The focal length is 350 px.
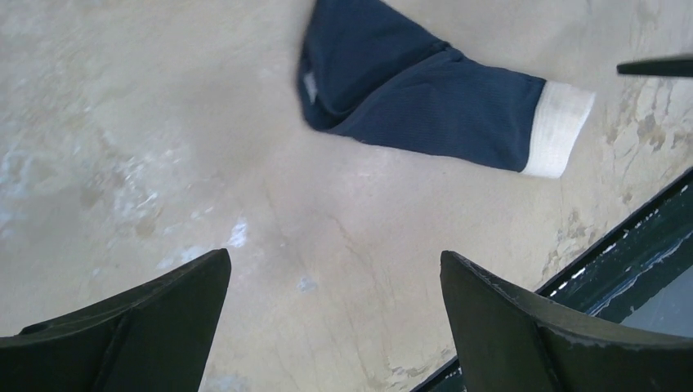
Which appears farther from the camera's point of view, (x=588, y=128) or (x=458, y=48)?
(x=588, y=128)

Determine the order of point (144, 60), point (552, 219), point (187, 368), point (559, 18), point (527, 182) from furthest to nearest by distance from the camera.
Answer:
point (552, 219), point (527, 182), point (559, 18), point (144, 60), point (187, 368)

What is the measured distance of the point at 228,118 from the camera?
0.777 ft

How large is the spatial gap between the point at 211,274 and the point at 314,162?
149mm

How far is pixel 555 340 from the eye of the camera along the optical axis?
65 millimetres

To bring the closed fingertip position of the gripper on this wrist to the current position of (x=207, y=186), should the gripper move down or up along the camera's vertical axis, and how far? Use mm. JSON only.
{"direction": "up", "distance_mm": 32}

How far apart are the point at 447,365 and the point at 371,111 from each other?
286 mm

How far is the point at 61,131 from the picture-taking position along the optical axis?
0.21 meters

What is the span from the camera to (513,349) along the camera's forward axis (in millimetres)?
82

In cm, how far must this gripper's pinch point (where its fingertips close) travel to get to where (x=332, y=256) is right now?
14.6

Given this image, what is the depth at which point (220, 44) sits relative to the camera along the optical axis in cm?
22.3

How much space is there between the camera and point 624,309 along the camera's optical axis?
42.2 cm

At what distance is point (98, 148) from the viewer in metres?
0.22

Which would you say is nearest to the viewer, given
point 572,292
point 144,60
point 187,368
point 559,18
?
point 187,368

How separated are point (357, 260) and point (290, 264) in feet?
0.19

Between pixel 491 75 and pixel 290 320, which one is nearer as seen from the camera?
pixel 491 75

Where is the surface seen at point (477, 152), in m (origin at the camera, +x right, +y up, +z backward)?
(0.102, 0.036, -0.284)

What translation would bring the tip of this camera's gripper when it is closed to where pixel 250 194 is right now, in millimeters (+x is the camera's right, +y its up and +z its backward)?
(-66, 26, -108)

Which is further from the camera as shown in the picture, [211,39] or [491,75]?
[491,75]

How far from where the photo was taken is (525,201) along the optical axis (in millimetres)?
338

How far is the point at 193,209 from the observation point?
24.7 centimetres

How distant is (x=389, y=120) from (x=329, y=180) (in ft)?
0.21

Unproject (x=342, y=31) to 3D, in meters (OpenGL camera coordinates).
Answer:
(-0.006, 0.108, -0.229)

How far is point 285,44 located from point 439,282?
244mm

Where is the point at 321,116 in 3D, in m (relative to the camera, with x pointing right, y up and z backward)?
(-0.020, 0.057, -0.246)

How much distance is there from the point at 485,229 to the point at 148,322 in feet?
0.99

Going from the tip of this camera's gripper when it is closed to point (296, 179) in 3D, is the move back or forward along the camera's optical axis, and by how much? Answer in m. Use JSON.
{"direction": "forward", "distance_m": 0.115}
